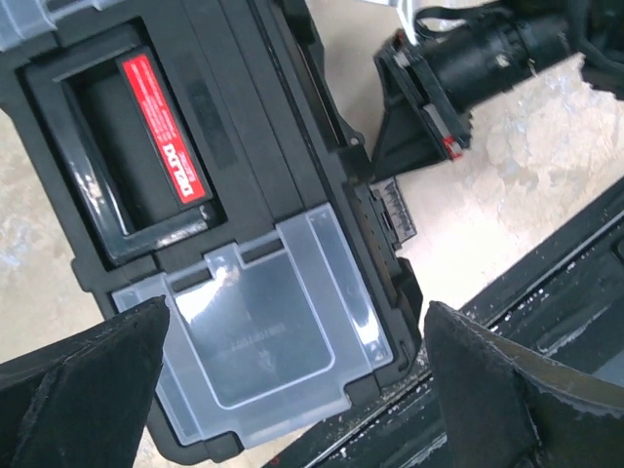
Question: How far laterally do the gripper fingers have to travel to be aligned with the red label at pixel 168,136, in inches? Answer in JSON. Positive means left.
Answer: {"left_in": 3.1}

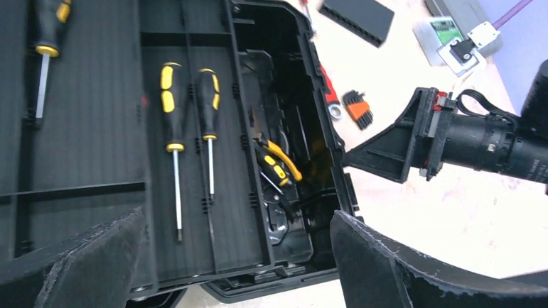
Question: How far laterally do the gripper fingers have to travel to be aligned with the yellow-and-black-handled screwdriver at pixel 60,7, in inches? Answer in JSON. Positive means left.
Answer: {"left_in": 6.9}

